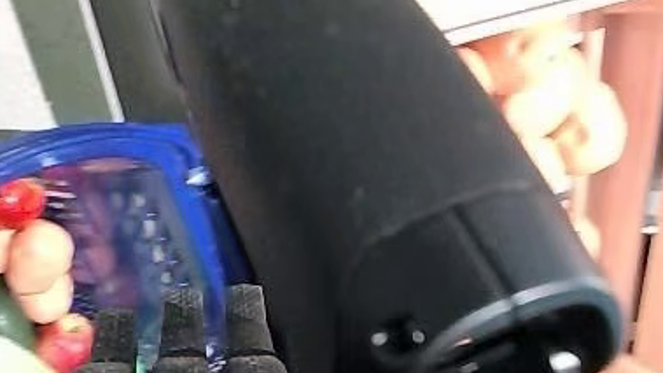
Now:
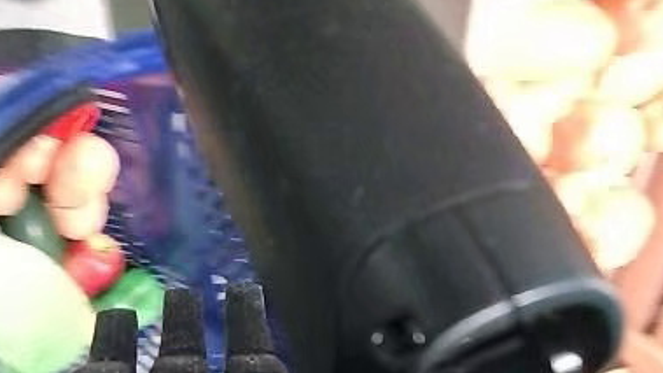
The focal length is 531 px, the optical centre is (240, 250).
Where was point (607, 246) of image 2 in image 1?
hidden
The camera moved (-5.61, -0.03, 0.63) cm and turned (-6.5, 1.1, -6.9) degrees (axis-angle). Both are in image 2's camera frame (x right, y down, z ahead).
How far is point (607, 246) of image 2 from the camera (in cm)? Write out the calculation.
In image 1: hidden, so can't triangulate
Estimated depth ≈ 46.5 cm
